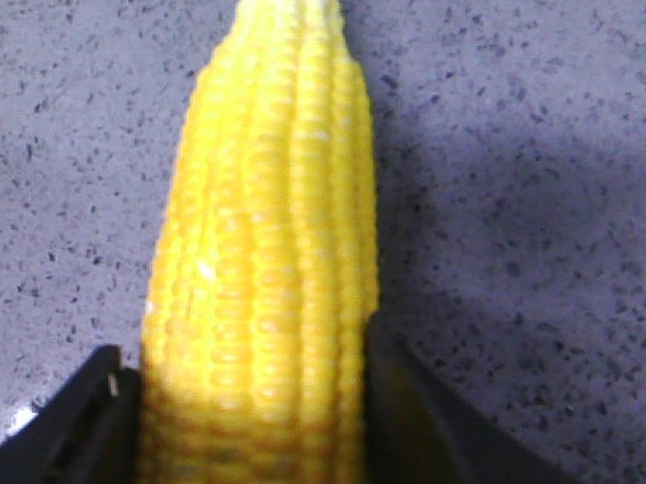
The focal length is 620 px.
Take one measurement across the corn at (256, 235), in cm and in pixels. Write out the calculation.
Actual span ≈ 4.3 cm
Opposite edges: (161, 231), (375, 240)
Span in pixels = √((375 − 161)² + (240 − 231)²) = 214 px
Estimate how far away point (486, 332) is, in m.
0.15
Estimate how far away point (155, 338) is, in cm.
11.8
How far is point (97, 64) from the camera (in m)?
0.18
